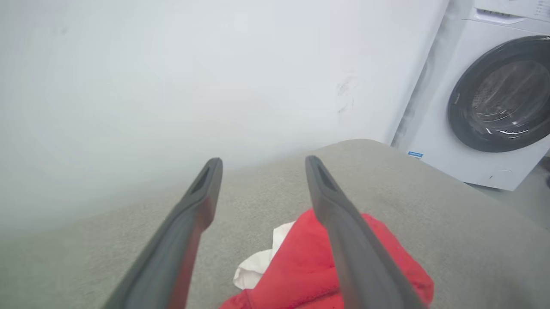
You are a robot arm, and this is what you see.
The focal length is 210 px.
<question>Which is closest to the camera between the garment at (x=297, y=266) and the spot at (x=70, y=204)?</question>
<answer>the garment at (x=297, y=266)</answer>
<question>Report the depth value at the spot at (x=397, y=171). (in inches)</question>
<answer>around 19.1 in</answer>
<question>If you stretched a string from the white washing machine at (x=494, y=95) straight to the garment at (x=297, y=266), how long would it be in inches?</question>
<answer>around 49.4 in</answer>
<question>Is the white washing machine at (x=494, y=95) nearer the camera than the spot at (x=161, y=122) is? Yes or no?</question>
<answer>no</answer>
